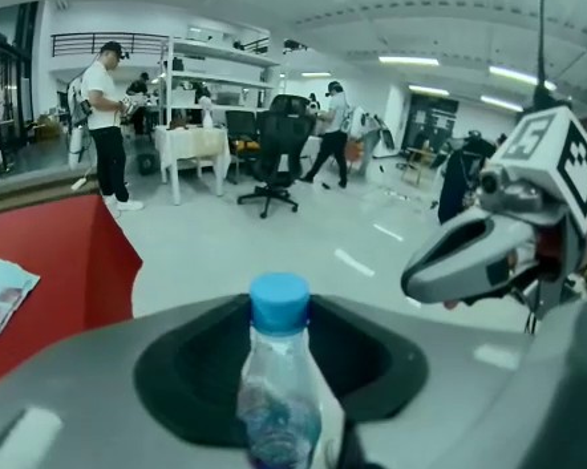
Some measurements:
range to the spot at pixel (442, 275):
0.12 meters
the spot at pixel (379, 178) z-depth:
4.00 meters
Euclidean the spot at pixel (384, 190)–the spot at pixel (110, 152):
3.91 meters
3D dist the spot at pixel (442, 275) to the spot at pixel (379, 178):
4.41 meters
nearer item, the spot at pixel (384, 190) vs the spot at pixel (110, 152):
the spot at pixel (110, 152)
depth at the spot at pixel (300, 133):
1.58 meters
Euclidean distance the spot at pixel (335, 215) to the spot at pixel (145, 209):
2.08 meters
